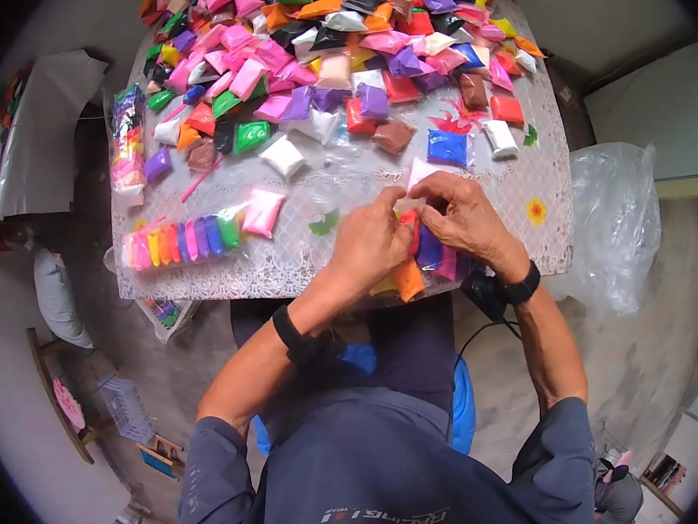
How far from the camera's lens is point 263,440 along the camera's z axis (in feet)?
1.798

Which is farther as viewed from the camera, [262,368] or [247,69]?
[247,69]

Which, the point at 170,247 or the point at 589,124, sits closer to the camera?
the point at 170,247

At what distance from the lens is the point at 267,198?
366 millimetres

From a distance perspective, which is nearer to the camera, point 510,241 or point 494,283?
point 510,241

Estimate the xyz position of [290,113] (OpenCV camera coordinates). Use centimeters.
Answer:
(-8.7, -21.4, 34.0)

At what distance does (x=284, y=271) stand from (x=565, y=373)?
407mm

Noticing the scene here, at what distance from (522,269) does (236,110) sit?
455 millimetres

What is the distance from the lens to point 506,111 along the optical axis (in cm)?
33.6

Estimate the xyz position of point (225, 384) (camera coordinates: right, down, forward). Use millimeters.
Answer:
(-140, 137, 257)

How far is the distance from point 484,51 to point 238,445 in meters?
0.669

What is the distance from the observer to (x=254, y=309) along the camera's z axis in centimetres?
49.9

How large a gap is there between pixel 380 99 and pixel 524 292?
0.311m

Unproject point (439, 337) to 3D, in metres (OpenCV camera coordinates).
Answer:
(0.164, 0.137, 0.459)

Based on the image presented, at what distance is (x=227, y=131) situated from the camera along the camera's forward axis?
34.5 cm

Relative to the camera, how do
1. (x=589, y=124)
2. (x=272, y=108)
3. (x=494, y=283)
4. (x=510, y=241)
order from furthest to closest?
1. (x=589, y=124)
2. (x=272, y=108)
3. (x=494, y=283)
4. (x=510, y=241)

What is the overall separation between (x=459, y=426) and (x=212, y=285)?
1.979 ft

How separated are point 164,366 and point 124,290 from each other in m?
0.895

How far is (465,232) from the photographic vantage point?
0.266 m

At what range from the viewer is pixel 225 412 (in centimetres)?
24.4

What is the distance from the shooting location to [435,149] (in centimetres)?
35.8

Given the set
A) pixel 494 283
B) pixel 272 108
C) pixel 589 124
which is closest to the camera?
pixel 494 283

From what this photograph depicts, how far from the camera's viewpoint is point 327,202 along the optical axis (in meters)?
0.381
